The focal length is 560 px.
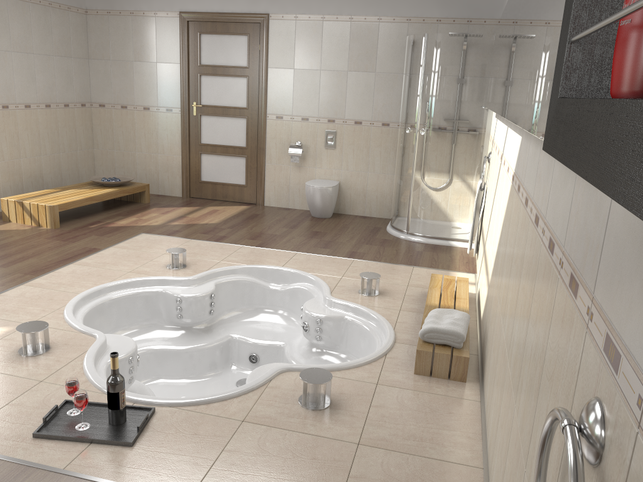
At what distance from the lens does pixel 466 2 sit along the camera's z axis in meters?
5.56

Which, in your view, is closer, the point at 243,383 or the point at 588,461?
the point at 588,461

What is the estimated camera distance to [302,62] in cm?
610

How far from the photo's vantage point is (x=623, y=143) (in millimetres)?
382

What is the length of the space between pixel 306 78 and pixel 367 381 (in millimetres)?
4219

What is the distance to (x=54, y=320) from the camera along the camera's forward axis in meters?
3.24

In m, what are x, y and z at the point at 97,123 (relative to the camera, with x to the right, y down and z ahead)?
(-2.78, -1.45, 6.90)

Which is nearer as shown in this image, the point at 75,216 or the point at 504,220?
the point at 504,220

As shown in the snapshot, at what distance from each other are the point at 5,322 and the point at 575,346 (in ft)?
10.3

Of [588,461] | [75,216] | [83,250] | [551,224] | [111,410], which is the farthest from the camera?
[75,216]

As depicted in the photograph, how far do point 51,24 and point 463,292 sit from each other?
529 centimetres

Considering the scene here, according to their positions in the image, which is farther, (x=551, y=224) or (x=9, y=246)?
(x=9, y=246)

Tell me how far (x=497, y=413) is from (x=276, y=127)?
4834mm

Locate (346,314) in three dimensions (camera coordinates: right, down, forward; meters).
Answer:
(0.17, 0.48, 3.68)

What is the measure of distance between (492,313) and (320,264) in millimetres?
1992

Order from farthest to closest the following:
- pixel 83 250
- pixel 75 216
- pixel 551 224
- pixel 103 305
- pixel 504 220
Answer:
1. pixel 75 216
2. pixel 83 250
3. pixel 103 305
4. pixel 504 220
5. pixel 551 224

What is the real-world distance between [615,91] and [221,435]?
6.81ft

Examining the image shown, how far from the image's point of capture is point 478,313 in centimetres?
367

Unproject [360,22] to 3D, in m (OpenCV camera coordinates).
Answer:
(0.41, -2.30, 5.85)

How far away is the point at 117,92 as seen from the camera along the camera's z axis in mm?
6731

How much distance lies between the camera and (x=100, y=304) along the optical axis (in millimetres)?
3671

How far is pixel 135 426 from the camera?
2274 mm

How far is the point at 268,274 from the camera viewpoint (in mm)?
4351
